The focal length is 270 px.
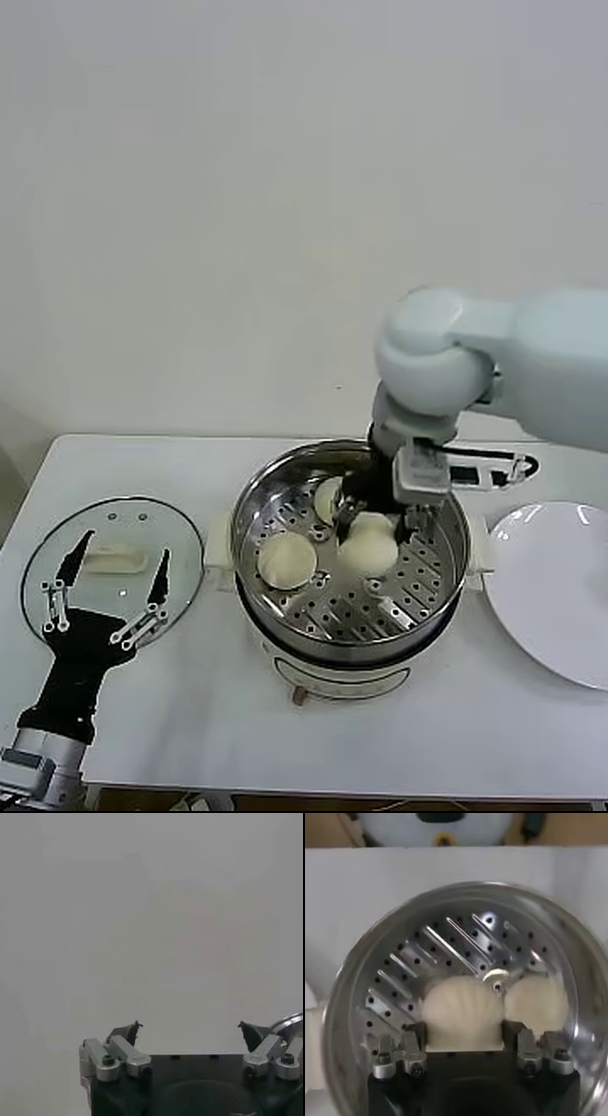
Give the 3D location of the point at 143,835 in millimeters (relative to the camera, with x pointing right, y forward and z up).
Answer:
(-18, 640, 302)

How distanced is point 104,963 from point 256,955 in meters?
0.364

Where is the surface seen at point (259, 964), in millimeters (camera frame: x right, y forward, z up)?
(262, 640, -1)

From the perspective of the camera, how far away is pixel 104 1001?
2.125 ft

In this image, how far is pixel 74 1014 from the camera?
649 millimetres

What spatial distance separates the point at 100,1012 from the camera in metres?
0.648

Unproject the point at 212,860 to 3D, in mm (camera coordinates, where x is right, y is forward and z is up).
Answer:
(146, 640, 250)

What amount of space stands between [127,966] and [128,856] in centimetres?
25.8

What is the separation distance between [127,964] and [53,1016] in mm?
210

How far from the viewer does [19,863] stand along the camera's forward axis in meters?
0.644

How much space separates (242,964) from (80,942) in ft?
1.269

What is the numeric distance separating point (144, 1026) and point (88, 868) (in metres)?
0.390

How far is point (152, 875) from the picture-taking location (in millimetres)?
642

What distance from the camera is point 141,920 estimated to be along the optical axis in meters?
0.644

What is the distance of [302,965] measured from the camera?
63.8 cm

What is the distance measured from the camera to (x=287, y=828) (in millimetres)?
636

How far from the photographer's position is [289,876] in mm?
638

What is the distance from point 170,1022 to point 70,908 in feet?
1.163
